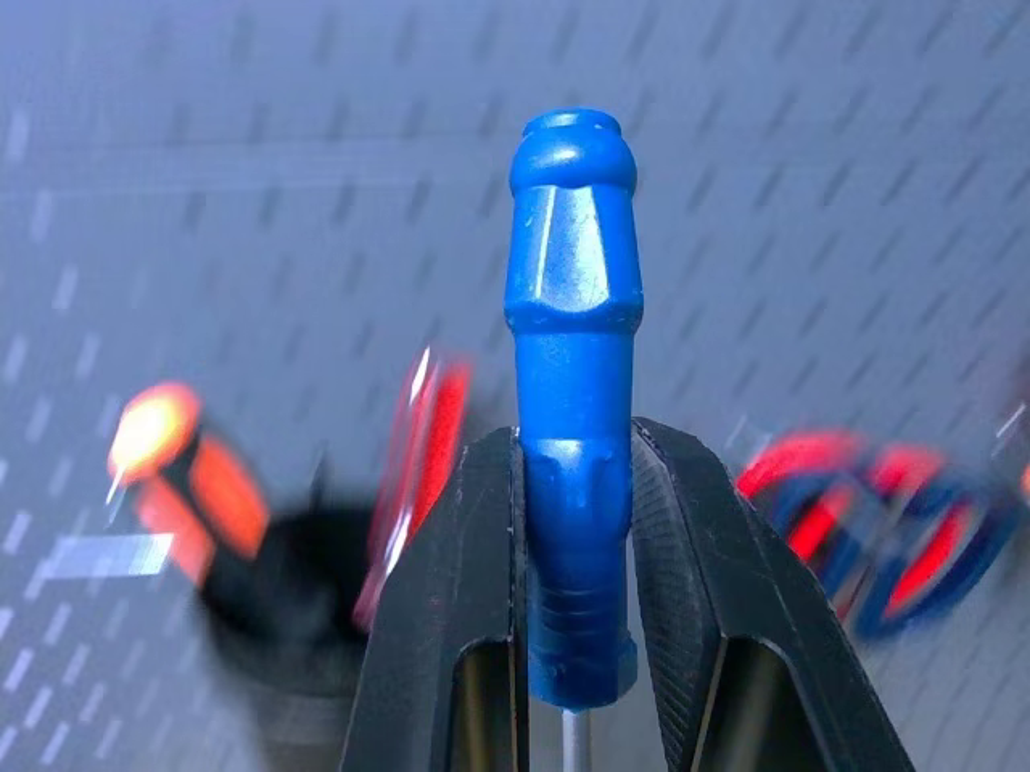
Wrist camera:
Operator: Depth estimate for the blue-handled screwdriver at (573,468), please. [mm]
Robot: The depth is 90 millimeters.
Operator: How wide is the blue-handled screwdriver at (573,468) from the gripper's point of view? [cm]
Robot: About 1.6 centimeters across.
